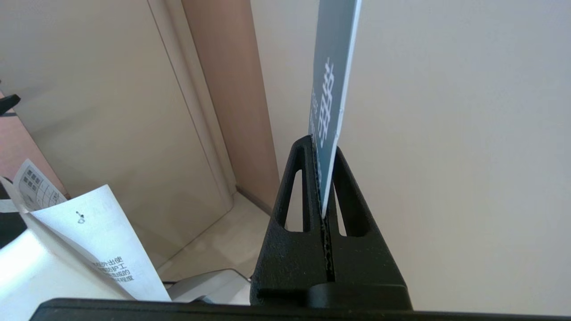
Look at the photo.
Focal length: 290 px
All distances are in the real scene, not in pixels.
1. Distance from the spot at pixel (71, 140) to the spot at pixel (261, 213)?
Approximately 62.1cm.
